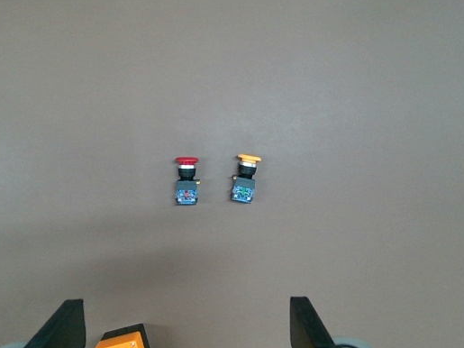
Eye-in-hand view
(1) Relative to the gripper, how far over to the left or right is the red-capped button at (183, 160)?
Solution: left by 0.029 metres
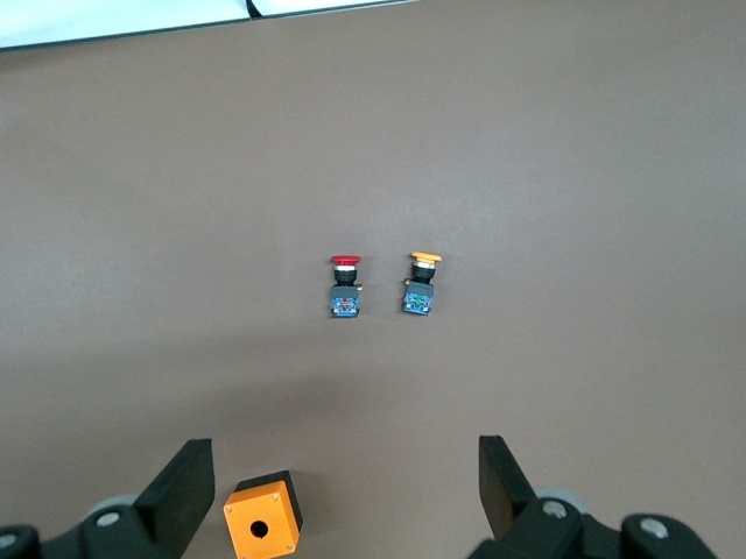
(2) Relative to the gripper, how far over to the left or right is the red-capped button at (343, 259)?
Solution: left by 0.026 metres
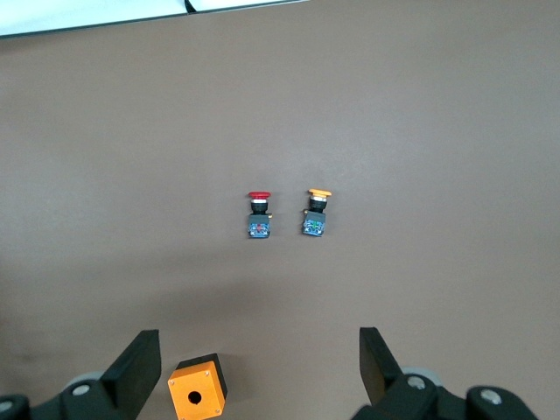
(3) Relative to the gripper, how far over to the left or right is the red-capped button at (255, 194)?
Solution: left by 0.029 metres
